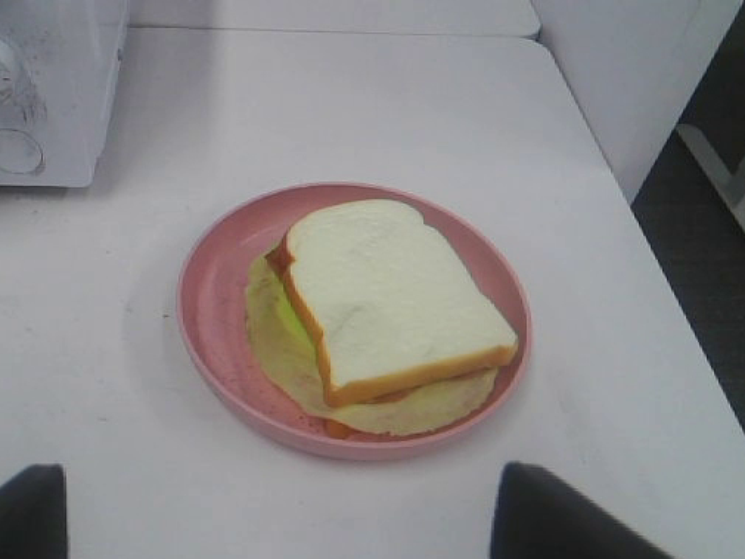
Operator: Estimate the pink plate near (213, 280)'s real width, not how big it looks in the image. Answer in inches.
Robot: about 8.0 in
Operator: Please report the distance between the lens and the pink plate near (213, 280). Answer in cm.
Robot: about 46.7 cm
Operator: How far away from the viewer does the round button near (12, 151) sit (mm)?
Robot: about 481 mm
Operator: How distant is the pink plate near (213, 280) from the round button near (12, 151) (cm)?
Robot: about 15.7 cm
